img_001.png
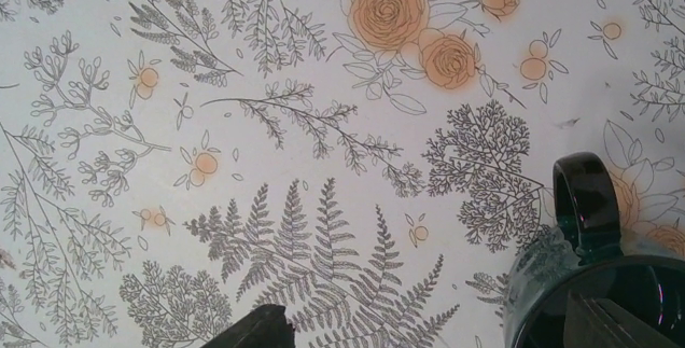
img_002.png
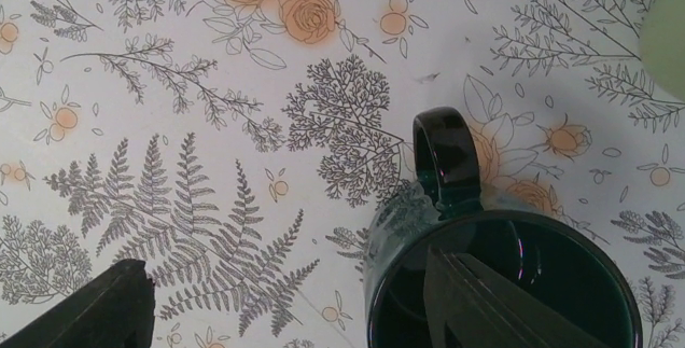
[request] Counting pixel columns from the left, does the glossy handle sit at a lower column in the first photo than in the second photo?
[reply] No.
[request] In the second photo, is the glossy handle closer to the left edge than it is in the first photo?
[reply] Yes.
